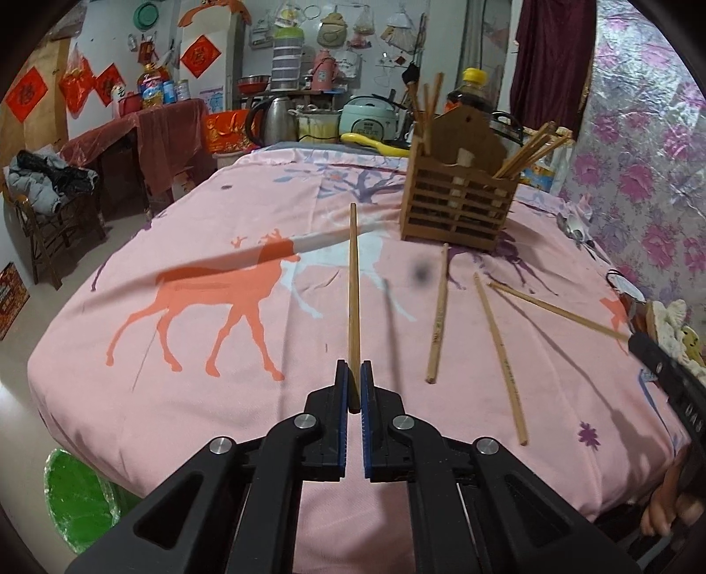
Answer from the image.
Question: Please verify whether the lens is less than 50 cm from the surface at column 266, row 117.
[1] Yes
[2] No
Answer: [2] No

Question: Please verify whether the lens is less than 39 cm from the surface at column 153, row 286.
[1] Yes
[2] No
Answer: [1] Yes

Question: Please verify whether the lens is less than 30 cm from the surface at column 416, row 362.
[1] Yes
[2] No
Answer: [1] Yes

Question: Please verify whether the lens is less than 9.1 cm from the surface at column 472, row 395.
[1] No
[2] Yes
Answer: [1] No

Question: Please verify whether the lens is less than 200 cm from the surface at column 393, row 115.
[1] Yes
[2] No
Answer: [1] Yes

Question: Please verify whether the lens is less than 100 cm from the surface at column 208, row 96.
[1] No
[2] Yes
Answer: [1] No

